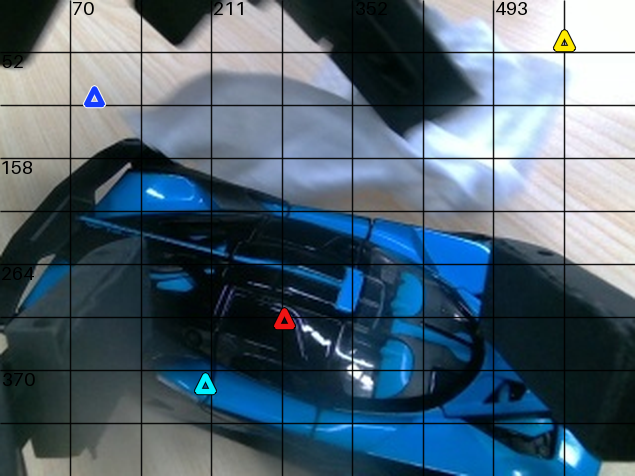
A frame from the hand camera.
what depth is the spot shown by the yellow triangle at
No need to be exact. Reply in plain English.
About 0.24 m.
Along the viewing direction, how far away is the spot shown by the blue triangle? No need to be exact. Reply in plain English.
It's roughly 0.21 m from the lens.
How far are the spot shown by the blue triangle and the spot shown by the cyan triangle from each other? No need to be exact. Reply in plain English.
That's roughly 0.18 m.
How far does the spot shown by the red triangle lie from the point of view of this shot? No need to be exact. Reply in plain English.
The depth is 0.10 m.
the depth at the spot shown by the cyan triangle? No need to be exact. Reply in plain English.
0.10 m, roughly.
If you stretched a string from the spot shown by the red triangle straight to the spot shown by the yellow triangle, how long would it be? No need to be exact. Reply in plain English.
approx 0.23 m
